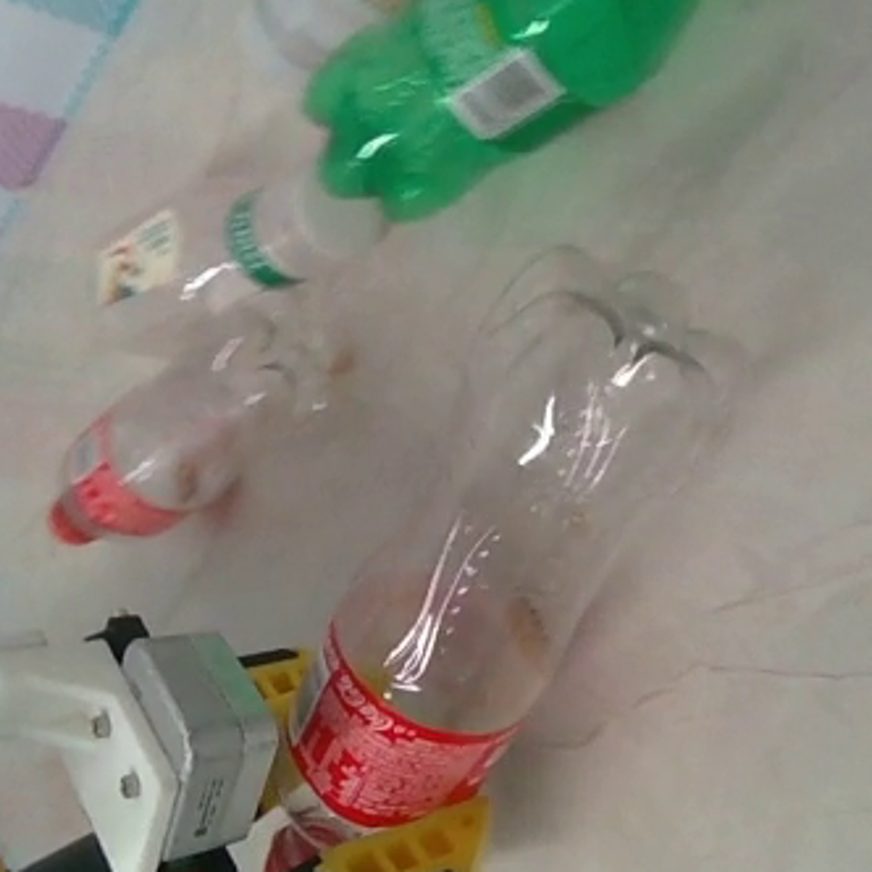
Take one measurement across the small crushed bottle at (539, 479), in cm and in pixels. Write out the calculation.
Real size: about 19.0 cm
Edge pixels: (324, 844), (658, 278)
Size in pixels = sqrt((658 - 324)^2 + (844 - 278)^2) = 657 px
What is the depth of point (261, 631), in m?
0.477
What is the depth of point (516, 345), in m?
0.234
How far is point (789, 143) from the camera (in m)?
0.275
